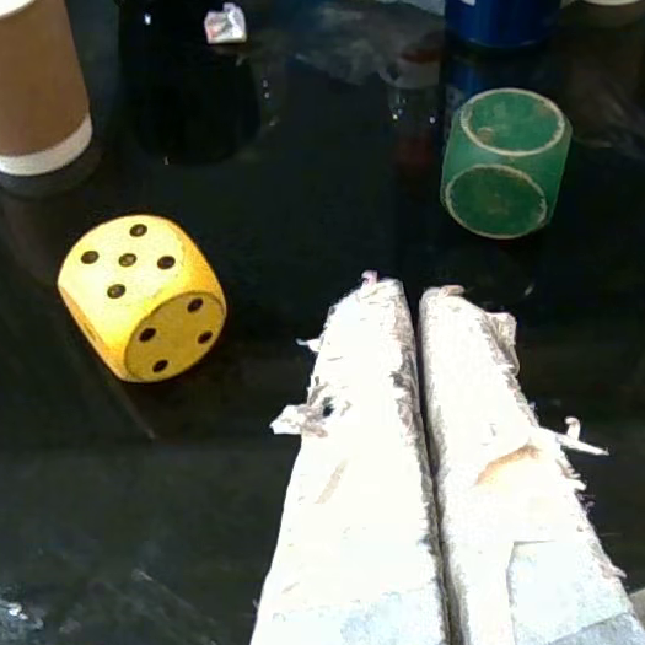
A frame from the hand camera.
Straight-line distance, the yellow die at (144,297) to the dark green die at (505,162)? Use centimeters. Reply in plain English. As the crow flies, the yellow die at (144,297) to the dark green die at (505,162) is 15.8 cm.
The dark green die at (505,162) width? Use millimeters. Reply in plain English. For the dark green die at (505,162), the width is 51 mm.
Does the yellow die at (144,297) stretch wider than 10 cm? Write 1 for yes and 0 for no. 0
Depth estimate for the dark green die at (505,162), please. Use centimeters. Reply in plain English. From the viewpoint of this photo, the dark green die at (505,162) is 33.1 cm away.
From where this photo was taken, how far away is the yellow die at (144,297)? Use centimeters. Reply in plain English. From the viewpoint of this photo, the yellow die at (144,297) is 29.3 cm away.
